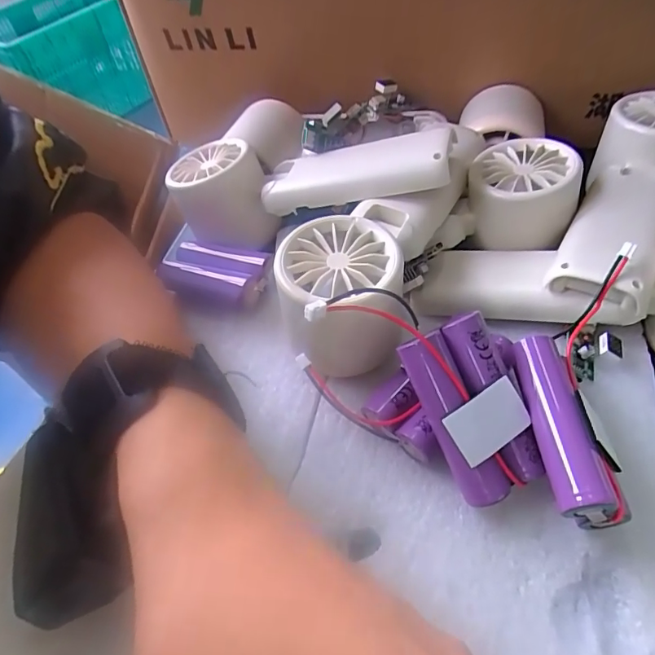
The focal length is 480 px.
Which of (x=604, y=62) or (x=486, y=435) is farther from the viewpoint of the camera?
(x=604, y=62)

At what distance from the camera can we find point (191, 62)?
35.0 centimetres

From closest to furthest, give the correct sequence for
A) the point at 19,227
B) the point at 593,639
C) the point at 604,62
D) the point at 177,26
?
the point at 593,639 → the point at 19,227 → the point at 177,26 → the point at 604,62

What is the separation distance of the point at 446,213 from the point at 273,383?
0.12 metres

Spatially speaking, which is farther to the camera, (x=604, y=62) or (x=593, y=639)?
(x=604, y=62)

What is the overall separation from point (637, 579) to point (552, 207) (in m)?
0.16

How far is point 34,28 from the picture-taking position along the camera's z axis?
2.02 meters

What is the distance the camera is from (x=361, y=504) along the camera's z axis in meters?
0.19

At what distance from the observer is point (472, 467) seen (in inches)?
6.80

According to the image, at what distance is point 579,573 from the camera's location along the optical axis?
0.17m

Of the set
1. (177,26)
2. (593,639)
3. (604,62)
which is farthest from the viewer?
(604,62)

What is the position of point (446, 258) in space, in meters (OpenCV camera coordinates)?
(0.064, -0.037, 0.258)

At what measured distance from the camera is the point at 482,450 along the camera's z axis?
0.17 m

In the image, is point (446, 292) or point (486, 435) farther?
point (446, 292)

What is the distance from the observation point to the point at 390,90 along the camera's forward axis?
1.057 ft

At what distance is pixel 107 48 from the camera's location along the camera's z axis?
1.88 meters

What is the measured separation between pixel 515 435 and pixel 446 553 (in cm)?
5.1

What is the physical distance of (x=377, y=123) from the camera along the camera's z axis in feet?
1.05

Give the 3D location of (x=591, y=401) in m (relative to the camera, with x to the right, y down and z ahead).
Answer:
(0.114, 0.032, 0.207)

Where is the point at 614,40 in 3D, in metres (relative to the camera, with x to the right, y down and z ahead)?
(0.226, -0.226, 0.377)

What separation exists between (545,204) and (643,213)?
0.05 metres

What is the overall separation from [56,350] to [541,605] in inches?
8.56

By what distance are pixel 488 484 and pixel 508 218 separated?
0.14m
